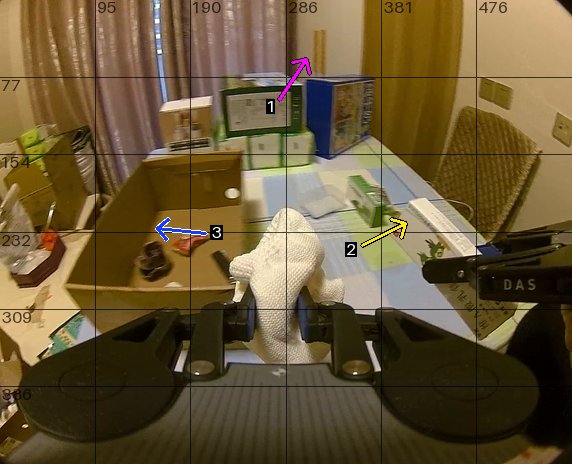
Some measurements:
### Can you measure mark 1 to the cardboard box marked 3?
Roughly 1263 mm.

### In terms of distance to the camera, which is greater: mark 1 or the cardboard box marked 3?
Mark 1.

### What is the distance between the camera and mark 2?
Roughly 210 mm.

